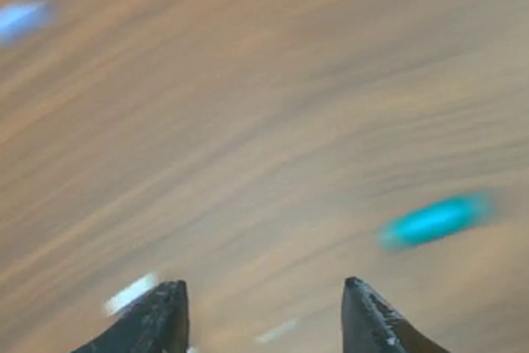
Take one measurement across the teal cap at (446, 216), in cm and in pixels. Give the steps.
Actual size ≈ 4.5 cm
Edges: (379, 242), (489, 201)
Size in pixels = √((489 − 379)² + (242 − 201)²) = 117 px
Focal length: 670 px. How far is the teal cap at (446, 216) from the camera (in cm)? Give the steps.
Distance from the camera = focal length × actual size ÷ size in pixels = 670 × 4.5 ÷ 117 = 25.8 cm
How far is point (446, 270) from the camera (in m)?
0.26
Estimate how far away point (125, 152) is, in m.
0.32
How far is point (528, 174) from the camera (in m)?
0.24
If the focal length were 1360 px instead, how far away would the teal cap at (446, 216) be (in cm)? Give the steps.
Distance from the camera = focal length × actual size ÷ size in pixels = 1360 × 4.5 ÷ 117 = 52.3 cm
